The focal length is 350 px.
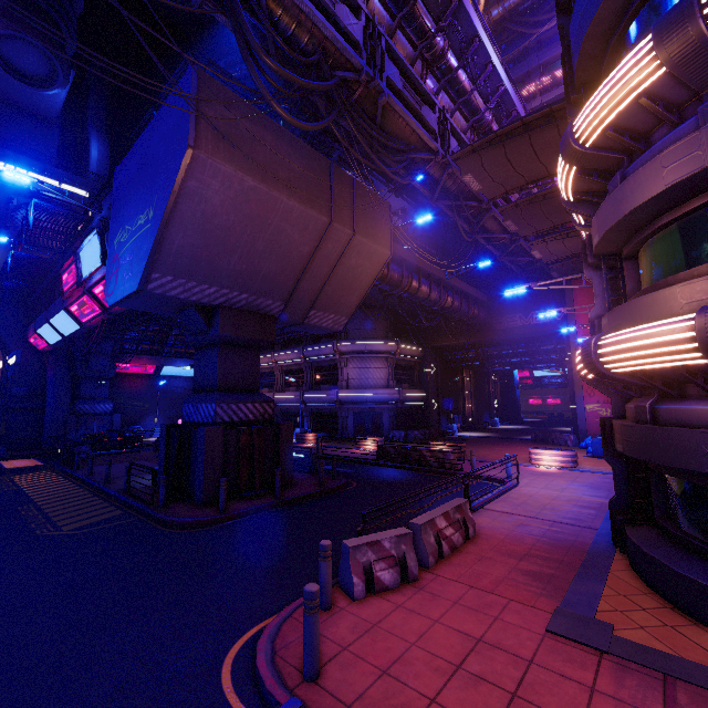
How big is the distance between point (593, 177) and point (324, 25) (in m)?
8.39

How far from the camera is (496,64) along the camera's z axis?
16031 mm

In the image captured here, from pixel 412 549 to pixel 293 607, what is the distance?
2469 mm

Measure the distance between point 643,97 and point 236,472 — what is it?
15.0 meters

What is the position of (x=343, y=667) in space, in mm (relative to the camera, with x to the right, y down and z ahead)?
(-140, 4181, 4719)

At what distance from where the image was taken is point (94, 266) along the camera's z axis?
15969 millimetres

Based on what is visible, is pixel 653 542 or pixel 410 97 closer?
pixel 653 542

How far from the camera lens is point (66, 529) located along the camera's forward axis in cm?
1077

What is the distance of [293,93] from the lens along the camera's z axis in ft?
32.8

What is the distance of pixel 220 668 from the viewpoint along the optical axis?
5.00 m

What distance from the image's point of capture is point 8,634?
582cm

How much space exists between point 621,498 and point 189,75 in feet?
53.7

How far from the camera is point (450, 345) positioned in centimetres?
3762

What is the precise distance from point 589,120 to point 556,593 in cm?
901

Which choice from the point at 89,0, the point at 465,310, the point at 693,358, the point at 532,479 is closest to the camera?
the point at 693,358

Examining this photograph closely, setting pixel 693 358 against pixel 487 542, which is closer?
pixel 693 358

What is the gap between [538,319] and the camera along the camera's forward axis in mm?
30266

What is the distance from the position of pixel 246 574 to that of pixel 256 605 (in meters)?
1.33

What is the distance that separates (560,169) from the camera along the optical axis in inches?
334

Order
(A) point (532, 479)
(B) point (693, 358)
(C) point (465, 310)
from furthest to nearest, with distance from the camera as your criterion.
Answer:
(C) point (465, 310), (A) point (532, 479), (B) point (693, 358)

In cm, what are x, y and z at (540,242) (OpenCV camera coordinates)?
(1097, -654, 2083)

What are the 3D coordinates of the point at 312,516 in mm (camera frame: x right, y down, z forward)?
(-1369, 5347, 11680)
